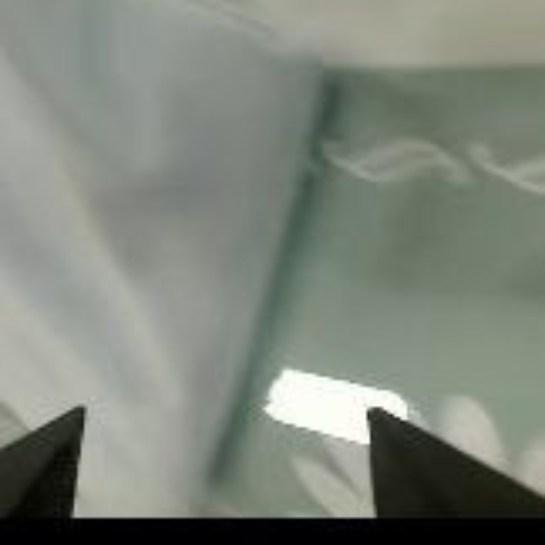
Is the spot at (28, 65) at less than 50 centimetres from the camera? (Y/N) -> Y.
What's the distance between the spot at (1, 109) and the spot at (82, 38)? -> Approximately 5.1 centimetres.
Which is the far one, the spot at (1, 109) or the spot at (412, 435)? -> The spot at (1, 109).
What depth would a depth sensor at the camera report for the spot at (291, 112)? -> Approximately 18.8 centimetres.
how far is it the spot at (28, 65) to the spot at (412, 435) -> Approximately 16.5 centimetres.
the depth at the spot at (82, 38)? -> Approximately 22.5 centimetres.
